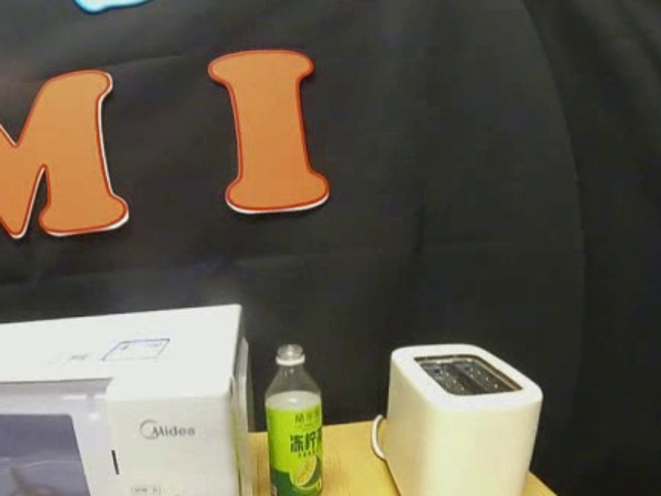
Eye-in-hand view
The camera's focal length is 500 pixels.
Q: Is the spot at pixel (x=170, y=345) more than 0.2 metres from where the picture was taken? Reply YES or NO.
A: YES.
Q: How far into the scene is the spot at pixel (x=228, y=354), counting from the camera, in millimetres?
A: Roughly 348 millimetres.
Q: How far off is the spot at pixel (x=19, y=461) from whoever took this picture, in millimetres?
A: Its depth is about 477 millimetres.
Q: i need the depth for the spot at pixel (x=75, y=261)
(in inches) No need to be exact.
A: Estimated at 27 inches.
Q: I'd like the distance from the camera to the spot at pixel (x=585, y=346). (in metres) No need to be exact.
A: It's 0.81 metres away.
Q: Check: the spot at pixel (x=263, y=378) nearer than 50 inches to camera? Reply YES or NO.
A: YES.
